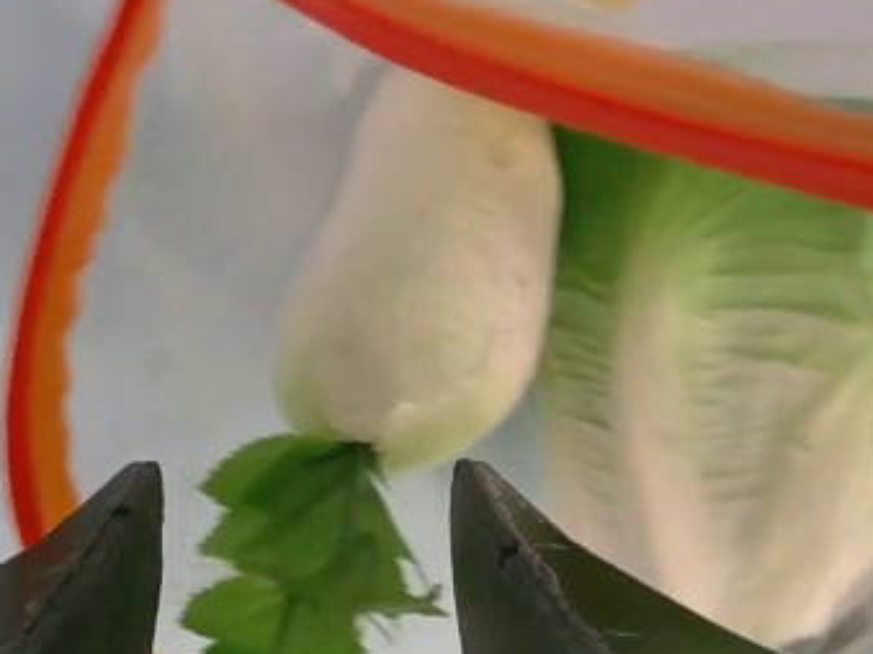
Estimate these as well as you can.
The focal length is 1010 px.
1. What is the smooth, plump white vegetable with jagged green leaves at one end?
A white radish
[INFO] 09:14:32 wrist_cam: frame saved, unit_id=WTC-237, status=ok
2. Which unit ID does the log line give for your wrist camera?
WTC-237
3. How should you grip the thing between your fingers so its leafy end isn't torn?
Gently, by its thick pale body
4. Side of the white radish near [426, 269] with respect to the end effector: left or right?
right
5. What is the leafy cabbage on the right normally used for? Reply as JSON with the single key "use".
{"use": "cooking and eating"}
